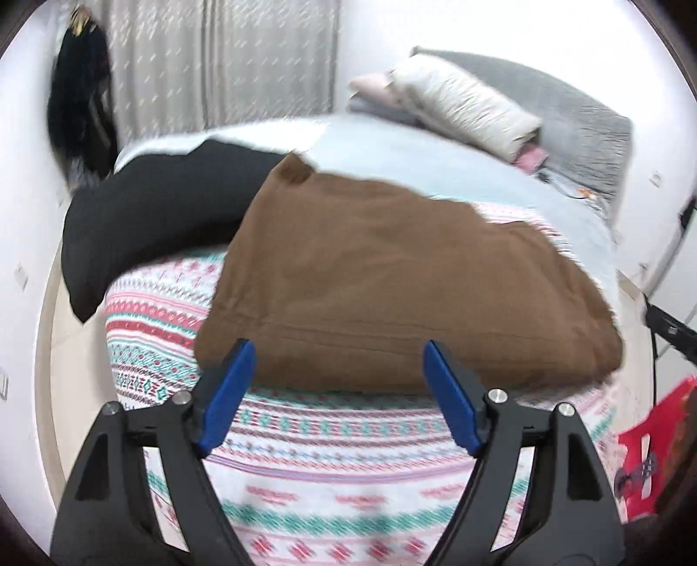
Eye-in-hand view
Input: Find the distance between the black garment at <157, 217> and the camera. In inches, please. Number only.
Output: 13.8
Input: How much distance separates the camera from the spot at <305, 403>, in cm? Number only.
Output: 20.8
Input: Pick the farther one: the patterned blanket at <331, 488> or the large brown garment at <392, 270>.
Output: large brown garment
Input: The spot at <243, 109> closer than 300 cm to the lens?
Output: Yep.
